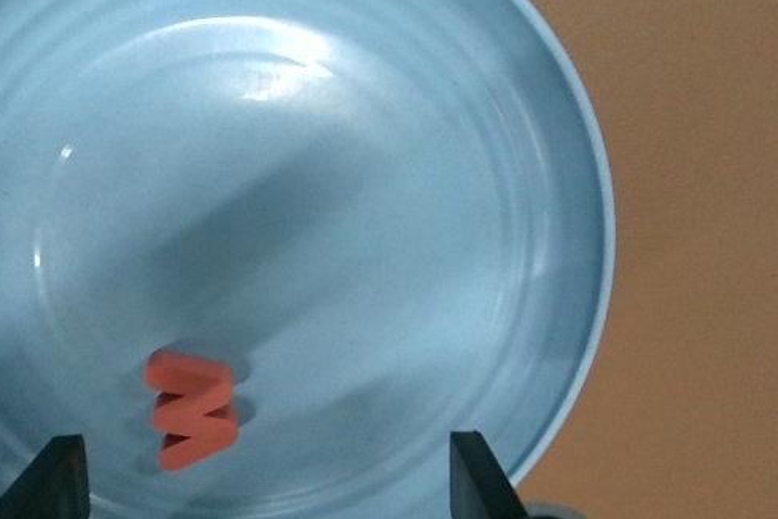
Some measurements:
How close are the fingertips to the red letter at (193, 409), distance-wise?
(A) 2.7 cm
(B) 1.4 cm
A
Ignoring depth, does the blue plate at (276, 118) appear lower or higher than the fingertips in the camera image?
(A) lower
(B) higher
B
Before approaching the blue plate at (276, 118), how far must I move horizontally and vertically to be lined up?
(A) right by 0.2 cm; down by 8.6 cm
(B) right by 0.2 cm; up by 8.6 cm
B
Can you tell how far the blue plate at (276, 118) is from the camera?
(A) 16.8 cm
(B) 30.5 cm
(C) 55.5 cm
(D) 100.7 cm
A
